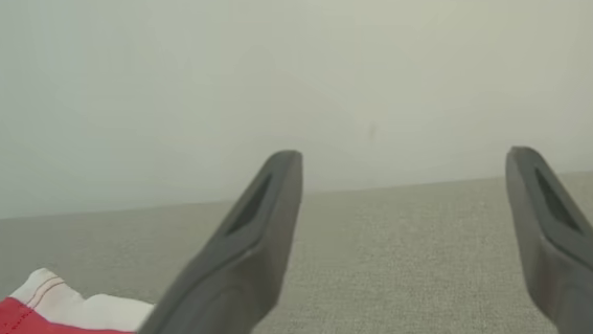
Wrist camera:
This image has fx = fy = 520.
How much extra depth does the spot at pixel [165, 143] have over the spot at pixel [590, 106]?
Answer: around 0.187 m
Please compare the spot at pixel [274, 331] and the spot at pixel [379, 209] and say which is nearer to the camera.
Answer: the spot at pixel [274, 331]
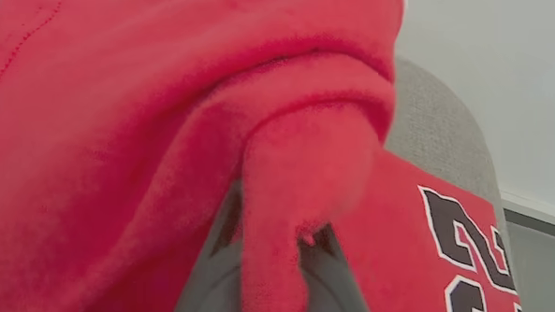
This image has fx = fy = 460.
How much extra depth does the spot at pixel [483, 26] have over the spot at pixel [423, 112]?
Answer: around 0.122 m
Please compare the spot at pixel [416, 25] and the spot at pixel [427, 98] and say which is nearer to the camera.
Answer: the spot at pixel [427, 98]
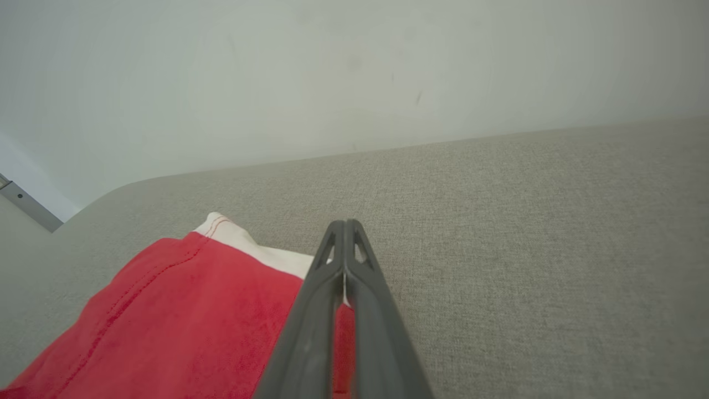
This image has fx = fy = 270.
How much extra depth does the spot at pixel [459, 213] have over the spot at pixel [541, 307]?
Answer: around 0.063 m
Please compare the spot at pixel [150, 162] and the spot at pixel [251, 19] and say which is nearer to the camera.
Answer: the spot at pixel [251, 19]
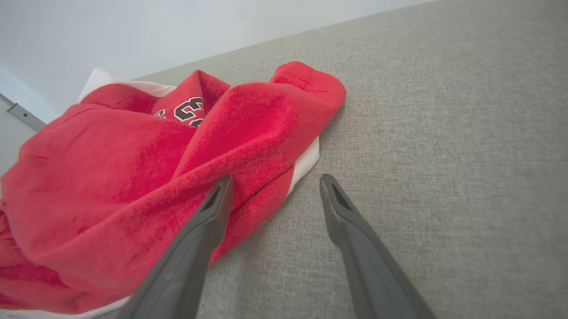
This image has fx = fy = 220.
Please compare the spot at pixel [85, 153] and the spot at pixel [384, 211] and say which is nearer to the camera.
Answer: the spot at pixel [384, 211]
